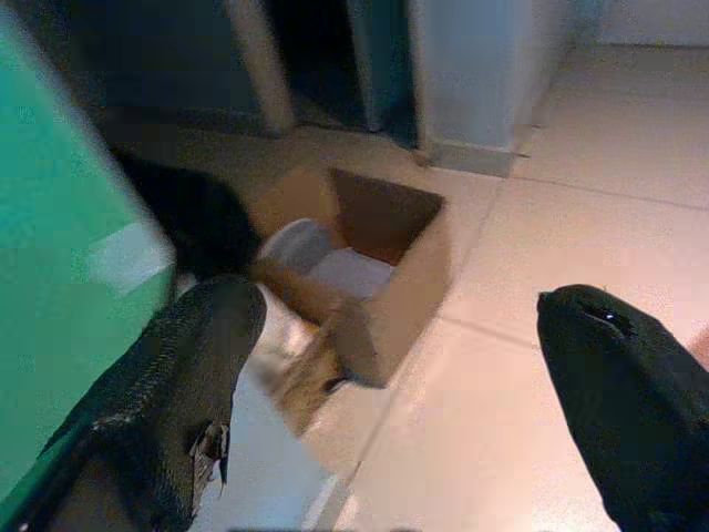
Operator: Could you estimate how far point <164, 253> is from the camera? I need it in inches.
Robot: 14.9 in
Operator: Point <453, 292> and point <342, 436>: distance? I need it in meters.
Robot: 0.397 m
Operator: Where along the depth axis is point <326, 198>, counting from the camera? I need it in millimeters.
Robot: 1061 mm
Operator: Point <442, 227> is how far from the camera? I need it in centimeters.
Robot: 87.0 cm
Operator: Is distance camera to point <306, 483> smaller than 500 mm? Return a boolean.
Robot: false
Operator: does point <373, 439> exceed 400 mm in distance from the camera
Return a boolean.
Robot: true
